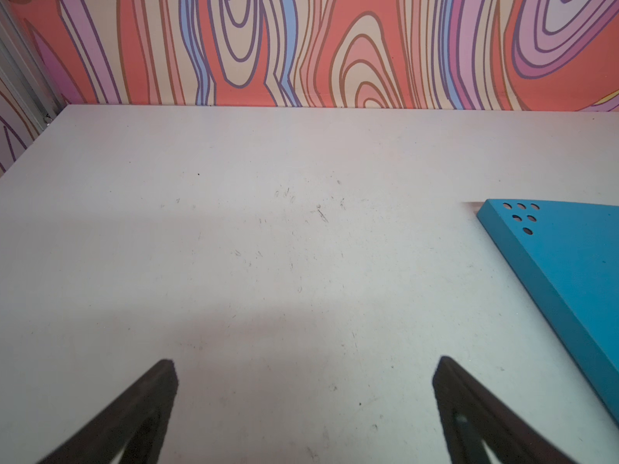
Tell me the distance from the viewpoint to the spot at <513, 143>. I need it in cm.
37.3
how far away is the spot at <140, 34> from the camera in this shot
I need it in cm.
32.6
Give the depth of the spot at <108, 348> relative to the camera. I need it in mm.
158
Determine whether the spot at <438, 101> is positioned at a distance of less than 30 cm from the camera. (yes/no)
no
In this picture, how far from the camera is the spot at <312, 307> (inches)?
7.4
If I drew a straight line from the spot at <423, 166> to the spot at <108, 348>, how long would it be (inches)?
13.3
